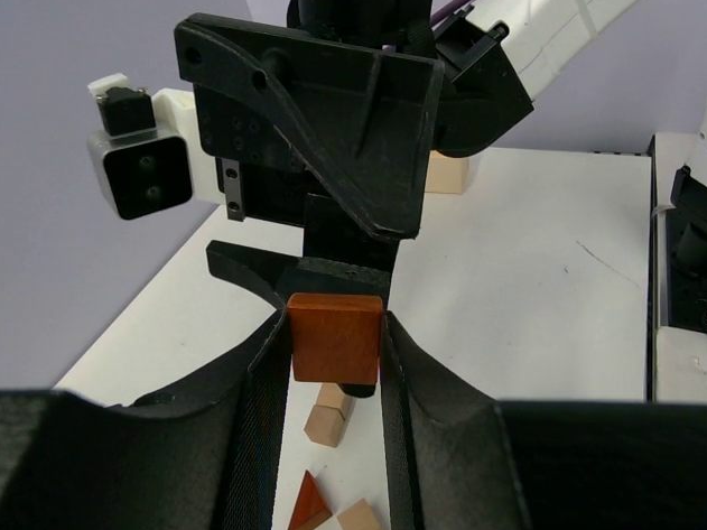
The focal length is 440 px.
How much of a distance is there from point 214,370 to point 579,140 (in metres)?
0.815

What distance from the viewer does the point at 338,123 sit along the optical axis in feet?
0.508

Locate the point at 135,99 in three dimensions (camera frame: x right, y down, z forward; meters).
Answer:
(-0.100, -0.076, 0.200)

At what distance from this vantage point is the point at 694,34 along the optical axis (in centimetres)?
59.2

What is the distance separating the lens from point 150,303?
2.252ft

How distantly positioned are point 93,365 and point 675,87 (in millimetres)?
939

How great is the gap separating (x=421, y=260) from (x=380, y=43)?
0.436 metres

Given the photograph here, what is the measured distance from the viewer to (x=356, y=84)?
16.4 cm

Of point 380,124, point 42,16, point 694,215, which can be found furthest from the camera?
point 42,16

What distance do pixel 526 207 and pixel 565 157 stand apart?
14.8 cm

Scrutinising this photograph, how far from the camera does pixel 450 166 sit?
2.222 feet

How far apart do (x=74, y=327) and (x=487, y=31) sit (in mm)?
639

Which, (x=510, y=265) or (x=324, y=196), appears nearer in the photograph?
(x=324, y=196)

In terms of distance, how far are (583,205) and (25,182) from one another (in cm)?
75.0

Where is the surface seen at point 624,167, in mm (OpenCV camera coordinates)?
(426, -153, 683)

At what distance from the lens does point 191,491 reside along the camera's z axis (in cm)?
6.1

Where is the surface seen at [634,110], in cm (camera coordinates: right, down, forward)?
(44.2, -24.3, 68.4)

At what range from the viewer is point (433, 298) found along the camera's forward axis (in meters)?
0.582

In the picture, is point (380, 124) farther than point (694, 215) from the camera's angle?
No

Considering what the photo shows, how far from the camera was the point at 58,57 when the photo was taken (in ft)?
1.769

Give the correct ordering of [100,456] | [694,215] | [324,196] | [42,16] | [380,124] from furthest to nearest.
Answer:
[42,16] → [694,215] → [324,196] → [380,124] → [100,456]

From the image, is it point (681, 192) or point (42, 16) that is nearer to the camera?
point (681, 192)

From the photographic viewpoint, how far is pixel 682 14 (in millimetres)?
581
